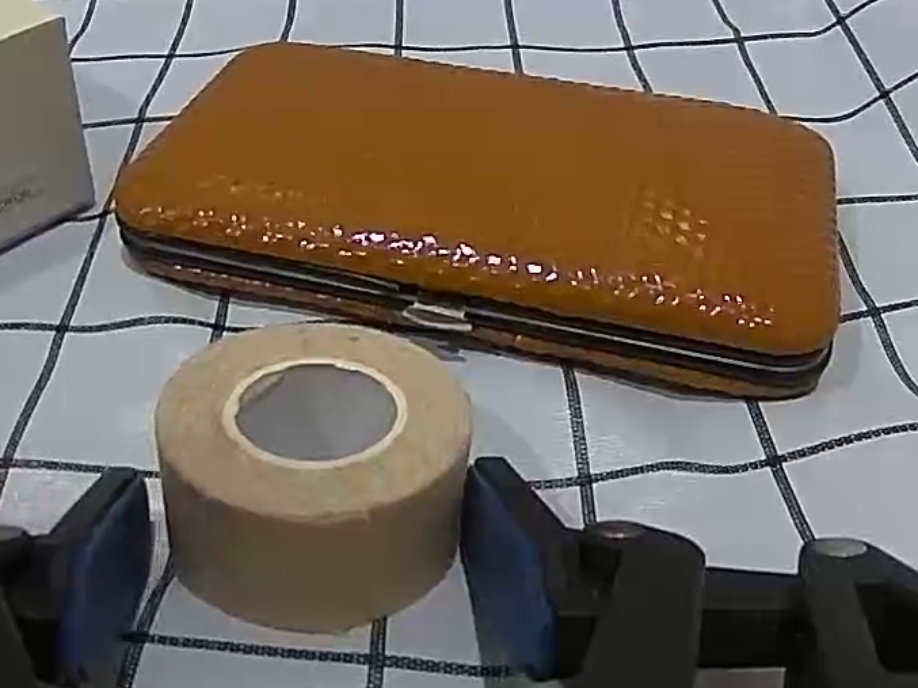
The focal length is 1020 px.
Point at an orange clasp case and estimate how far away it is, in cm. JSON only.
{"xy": [494, 220], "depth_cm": 19.8}
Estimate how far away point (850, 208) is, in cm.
21.8
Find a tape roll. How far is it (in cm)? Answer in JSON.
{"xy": [317, 474], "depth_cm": 12.5}
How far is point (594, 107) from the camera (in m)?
0.22
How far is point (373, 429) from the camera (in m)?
0.14
